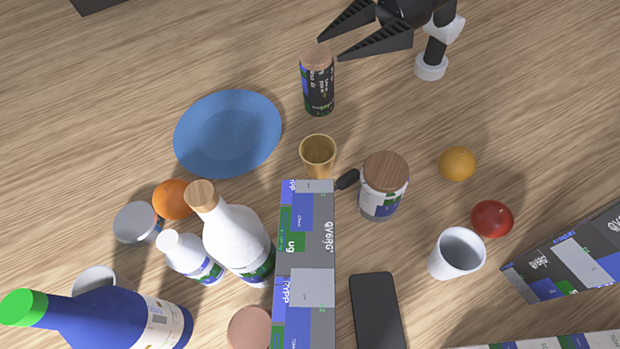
| measured distance the jar located at (382, 185) to the surface at (447, 254) | 7 inches |
| depth order the cup located at (457, 253) vs the surface at (258, 129) - farther | The surface at (258, 129) |
| the surface at (330, 336) distance from the cup located at (457, 253) | 14 inches |
| depth at the bottle located at (233, 235) | 15 inches |
| the jar located at (382, 185) depth estimate | 19 inches |
| less depth (the surface at (520, 250) vs the surface at (330, 336)) | The surface at (330, 336) |
| further back: the surface at (333, 266) or the surface at (372, 203) | The surface at (372, 203) |
